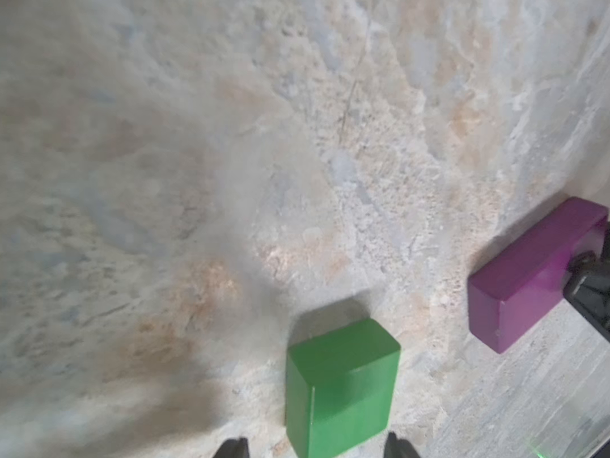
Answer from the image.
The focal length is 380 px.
What is the true length of the purple block near (516, 287), not its size in pixels? 2.6 inches.
